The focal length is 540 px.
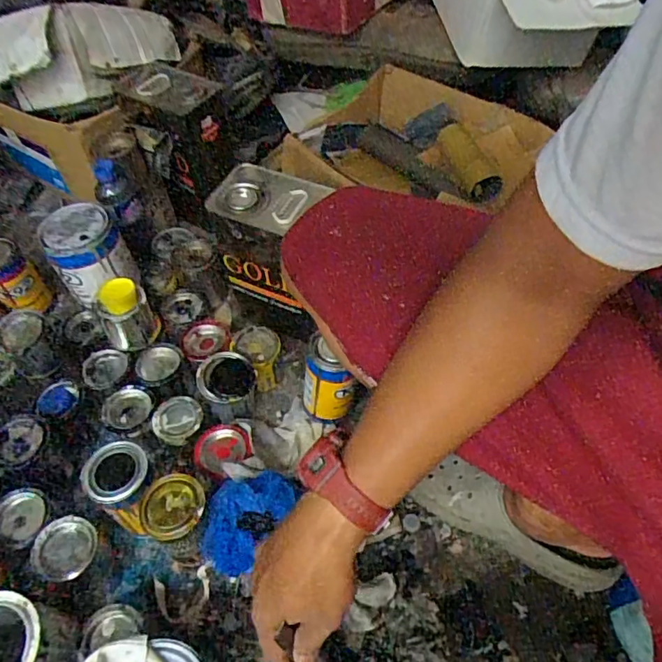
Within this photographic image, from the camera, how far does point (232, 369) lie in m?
0.723

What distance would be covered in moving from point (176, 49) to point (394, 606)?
967 millimetres

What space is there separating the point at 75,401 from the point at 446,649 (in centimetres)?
57.0

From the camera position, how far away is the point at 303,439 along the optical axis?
2.497ft

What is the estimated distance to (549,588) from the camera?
657 millimetres

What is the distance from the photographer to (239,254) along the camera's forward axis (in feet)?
2.507

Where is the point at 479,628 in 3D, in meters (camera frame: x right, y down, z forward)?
(0.176, 0.352, 0.642)

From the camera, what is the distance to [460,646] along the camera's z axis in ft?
2.068

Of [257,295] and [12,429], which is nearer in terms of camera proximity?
[12,429]

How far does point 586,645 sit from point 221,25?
117.0cm

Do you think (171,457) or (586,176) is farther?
(171,457)

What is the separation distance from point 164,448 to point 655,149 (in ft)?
2.237

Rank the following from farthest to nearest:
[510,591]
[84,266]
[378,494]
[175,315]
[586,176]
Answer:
1. [175,315]
2. [84,266]
3. [510,591]
4. [378,494]
5. [586,176]

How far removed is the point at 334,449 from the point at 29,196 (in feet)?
3.121

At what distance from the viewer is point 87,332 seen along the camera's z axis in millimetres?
803

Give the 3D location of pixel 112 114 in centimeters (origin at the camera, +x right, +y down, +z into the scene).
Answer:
(-35.0, -34.7, 87.1)

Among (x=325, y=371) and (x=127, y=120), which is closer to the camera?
(x=325, y=371)

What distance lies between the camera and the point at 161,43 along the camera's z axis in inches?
37.68

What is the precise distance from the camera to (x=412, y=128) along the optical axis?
100.0cm

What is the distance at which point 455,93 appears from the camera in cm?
96.1

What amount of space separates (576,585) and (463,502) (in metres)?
0.150

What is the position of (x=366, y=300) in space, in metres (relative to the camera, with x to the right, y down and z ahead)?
(0.027, -0.023, 0.416)

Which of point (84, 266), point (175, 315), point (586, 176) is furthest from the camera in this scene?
point (175, 315)
